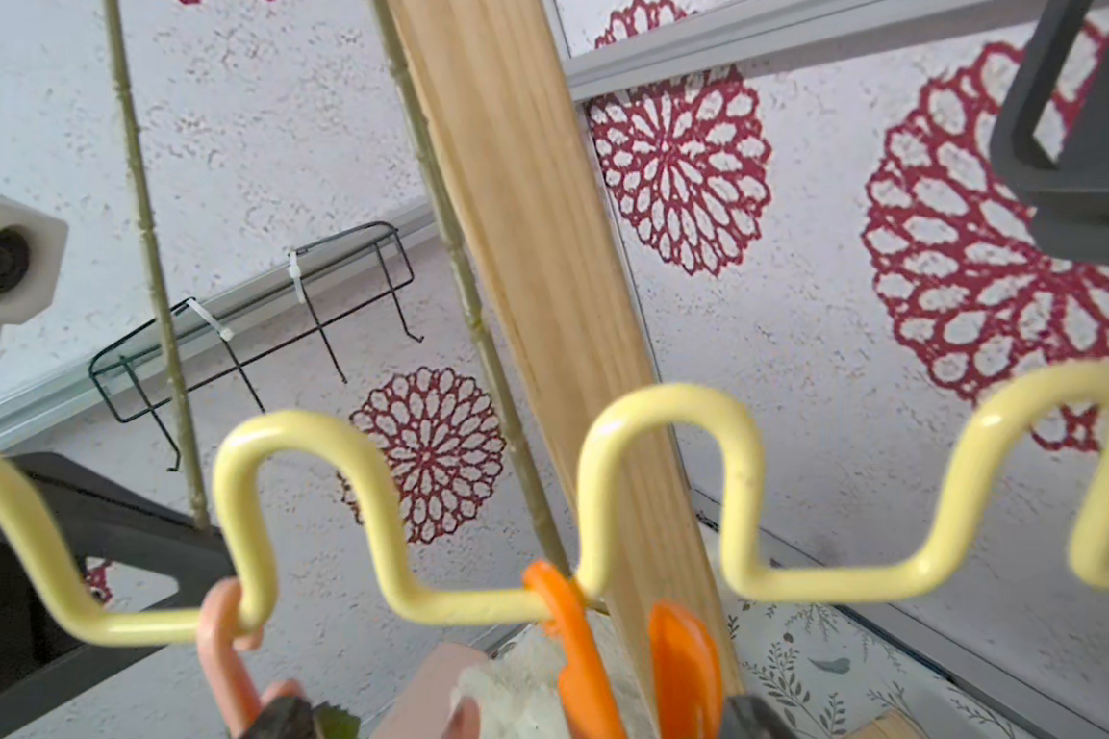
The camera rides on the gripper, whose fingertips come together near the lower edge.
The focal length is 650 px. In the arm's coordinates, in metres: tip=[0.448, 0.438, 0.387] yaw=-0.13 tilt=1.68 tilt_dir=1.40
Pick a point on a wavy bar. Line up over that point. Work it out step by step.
Wavy bar: at (289, 445)
Going straight down, the gripper lands at: (519, 736)
Error right in the image ~ -0.011 m
Error up in the image ~ -0.001 m
Image right, in the arm's axes = (cos(yaw), sin(yaw)) = (cos(-0.13), sin(-0.13)) = (0.992, -0.130)
Image up, in the arm's axes = (-sin(yaw), cos(yaw)) = (0.130, 0.992)
Move = error right * image right + error up * image up = -0.011 * (0.992, -0.130) + (-0.001) * (0.130, 0.992) = (-0.011, 0.000) m
New position = tip + move = (0.448, 0.438) + (-0.011, 0.000) = (0.437, 0.438) m
Distance to move = sqrt((-0.011)**2 + 0.000**2) = 0.011 m
Lined up already (within 0.02 m)? 0.011 < 0.02, so yes
